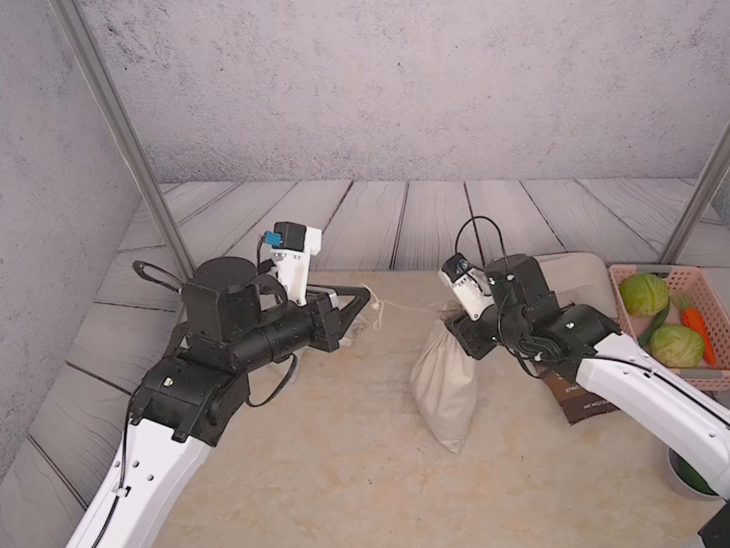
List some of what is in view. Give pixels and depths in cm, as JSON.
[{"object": "green cucumber", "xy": [658, 318], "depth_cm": 111.8}, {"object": "orange carrot", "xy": [692, 317], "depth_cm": 110.4}]
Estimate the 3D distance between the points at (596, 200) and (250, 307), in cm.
90.0
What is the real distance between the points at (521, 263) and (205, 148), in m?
0.741
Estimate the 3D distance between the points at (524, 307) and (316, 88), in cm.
61.3
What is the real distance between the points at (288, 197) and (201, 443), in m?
0.763
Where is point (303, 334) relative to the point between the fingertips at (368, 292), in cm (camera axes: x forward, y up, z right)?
-8.1, -4.9, -6.7
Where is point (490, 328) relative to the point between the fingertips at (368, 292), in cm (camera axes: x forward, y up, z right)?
4.5, -4.8, 16.4
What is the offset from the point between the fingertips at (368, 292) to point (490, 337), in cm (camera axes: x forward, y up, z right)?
5.2, -6.0, 16.5
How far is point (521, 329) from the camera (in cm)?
61.7
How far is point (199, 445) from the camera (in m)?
0.447
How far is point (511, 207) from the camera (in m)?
1.130
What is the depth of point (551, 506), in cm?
86.7
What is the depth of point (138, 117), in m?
0.966
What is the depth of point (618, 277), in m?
1.143
